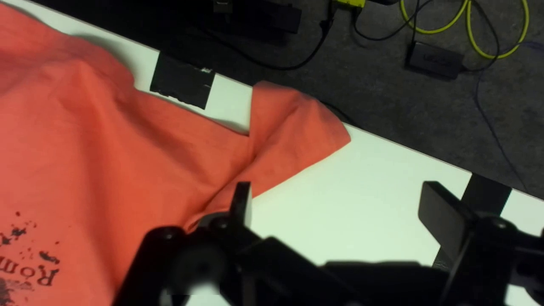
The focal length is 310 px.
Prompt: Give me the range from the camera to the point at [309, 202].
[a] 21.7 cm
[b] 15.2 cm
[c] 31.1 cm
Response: c

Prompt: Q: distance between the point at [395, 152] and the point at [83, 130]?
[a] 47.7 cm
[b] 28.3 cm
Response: b

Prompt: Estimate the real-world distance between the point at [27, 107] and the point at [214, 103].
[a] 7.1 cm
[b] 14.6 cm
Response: b

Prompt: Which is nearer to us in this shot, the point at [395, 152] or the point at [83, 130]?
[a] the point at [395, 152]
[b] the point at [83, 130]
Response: b

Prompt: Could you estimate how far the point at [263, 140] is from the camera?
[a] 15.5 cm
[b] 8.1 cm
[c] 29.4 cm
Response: c

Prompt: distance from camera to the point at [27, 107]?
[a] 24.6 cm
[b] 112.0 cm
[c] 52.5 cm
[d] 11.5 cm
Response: a

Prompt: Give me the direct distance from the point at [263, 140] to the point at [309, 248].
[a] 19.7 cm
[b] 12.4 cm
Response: b

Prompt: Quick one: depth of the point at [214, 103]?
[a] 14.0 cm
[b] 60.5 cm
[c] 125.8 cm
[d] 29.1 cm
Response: d

